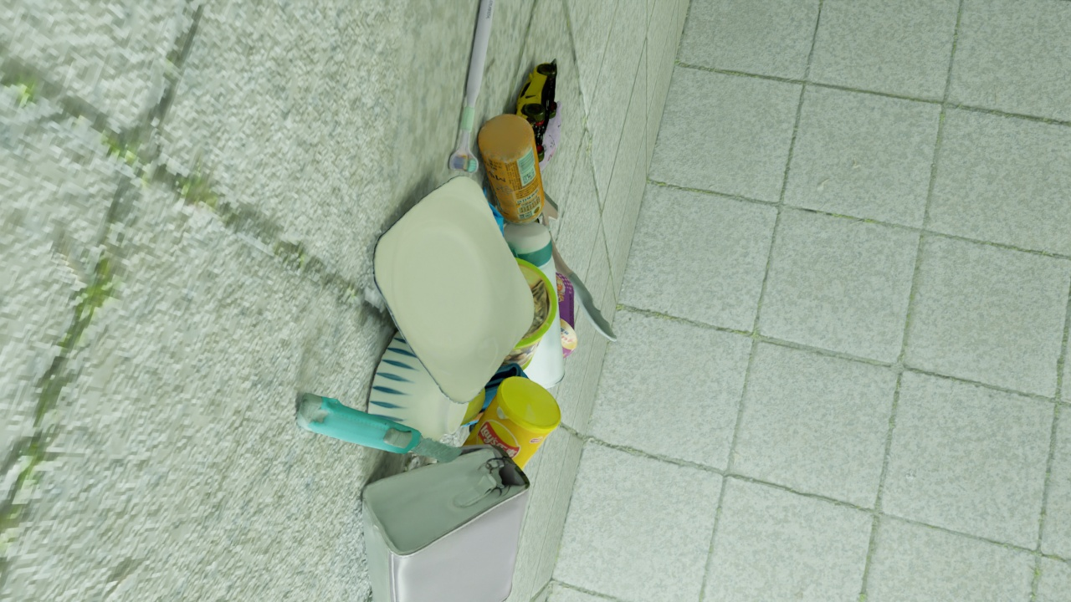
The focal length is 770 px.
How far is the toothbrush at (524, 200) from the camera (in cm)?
98.4
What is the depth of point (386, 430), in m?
0.608
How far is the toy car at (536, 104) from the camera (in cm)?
90.8
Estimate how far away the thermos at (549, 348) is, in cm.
96.0
